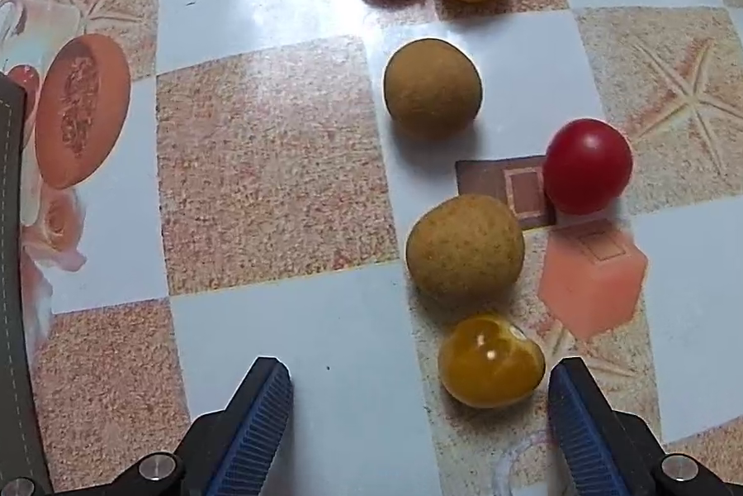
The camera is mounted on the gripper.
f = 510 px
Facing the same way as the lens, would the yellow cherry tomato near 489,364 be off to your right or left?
right
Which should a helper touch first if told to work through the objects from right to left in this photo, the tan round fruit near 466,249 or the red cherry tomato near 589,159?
the red cherry tomato
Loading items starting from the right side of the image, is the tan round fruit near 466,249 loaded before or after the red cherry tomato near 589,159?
after
